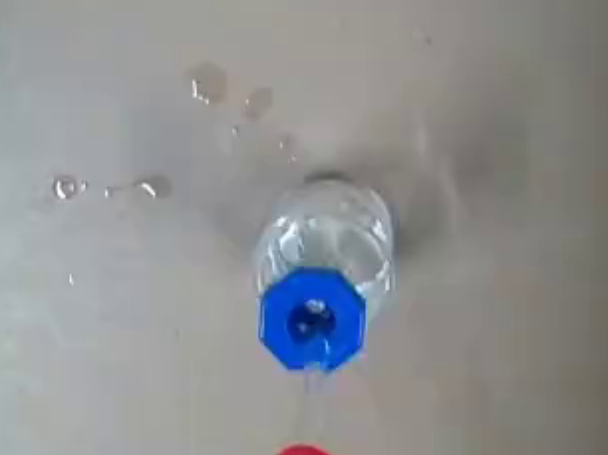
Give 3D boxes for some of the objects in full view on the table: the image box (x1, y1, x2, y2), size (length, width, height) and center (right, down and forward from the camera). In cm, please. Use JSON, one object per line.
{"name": "clear bottle", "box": [254, 177, 395, 372], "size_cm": [4.7, 4.6, 10.7], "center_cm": [1.0, 0.8, 29.8]}

